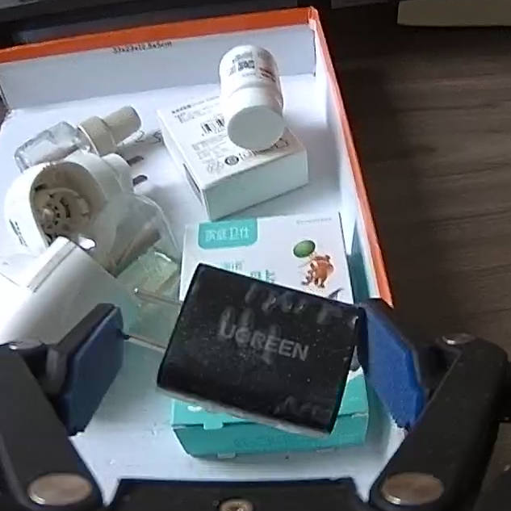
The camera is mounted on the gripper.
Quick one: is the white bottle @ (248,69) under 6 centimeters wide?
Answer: yes
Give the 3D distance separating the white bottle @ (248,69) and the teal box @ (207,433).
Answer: 18.1 centimeters
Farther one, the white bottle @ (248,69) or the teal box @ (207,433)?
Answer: the white bottle
